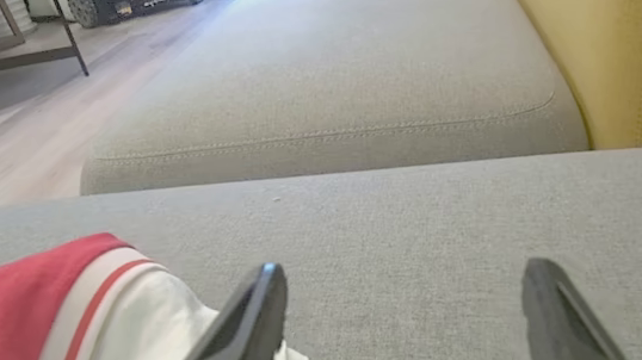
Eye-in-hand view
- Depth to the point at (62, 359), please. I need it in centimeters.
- That's 22.4 centimeters.
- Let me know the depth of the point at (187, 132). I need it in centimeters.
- Approximately 65.9 centimeters.
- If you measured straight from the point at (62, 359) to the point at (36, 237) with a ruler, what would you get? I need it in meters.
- 0.227 meters
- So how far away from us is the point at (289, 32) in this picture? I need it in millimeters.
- Maybe 857 millimeters.
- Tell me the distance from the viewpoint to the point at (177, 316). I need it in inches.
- 9.6 inches or so.
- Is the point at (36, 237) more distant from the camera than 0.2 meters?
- yes
